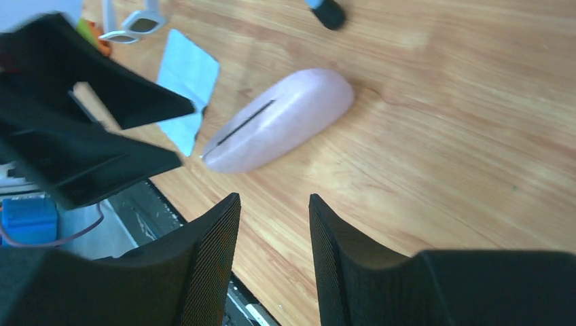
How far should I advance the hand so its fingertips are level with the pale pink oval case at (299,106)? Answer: 8.4 centimetres
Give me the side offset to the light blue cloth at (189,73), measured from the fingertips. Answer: 12.5 centimetres to the left
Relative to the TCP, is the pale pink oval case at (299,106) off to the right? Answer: yes
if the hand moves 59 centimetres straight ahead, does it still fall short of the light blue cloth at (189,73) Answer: no
